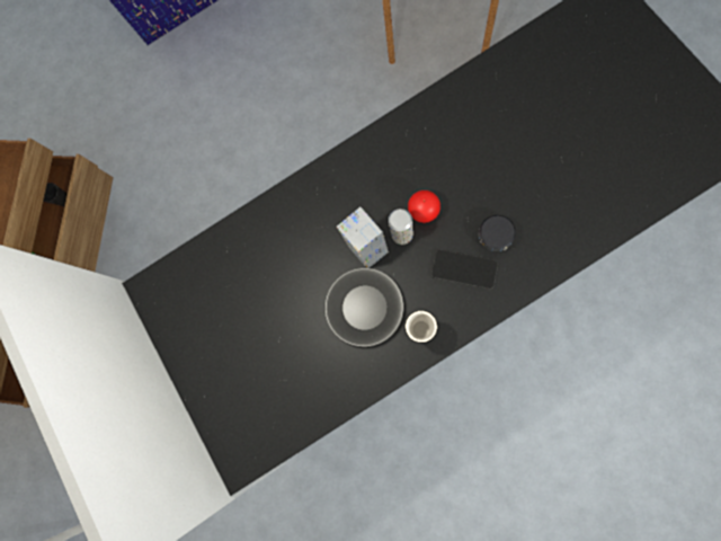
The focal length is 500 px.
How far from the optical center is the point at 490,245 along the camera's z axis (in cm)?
120.0

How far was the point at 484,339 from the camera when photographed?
1.885m

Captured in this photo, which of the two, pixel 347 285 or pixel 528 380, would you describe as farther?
pixel 528 380

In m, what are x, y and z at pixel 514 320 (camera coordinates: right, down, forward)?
(0.579, 0.189, 1.886)

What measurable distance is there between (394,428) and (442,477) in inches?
9.32

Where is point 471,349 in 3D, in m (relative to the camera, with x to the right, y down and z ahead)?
(0.417, 0.299, 1.884)

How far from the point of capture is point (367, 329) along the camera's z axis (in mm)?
1228

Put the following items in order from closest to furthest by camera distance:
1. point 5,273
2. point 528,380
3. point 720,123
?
point 5,273 < point 720,123 < point 528,380

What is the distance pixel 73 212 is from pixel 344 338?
1126mm

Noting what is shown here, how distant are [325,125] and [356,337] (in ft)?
3.960

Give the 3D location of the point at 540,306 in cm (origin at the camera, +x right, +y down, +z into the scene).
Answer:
(67.6, 13.3, 188.5)

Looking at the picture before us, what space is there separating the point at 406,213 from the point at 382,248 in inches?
4.25

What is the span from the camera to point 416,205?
47.49 inches

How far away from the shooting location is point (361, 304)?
4.073ft

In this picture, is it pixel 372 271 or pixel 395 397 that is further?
pixel 395 397

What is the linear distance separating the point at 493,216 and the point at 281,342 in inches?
23.89

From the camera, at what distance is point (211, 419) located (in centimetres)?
123.6

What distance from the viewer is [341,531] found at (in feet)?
5.966

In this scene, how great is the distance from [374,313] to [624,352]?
111.0cm

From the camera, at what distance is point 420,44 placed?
7.047 feet

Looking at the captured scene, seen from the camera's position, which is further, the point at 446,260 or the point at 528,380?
the point at 528,380

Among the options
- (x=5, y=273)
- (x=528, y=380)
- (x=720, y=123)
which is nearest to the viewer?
(x=5, y=273)

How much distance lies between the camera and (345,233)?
42.60 inches
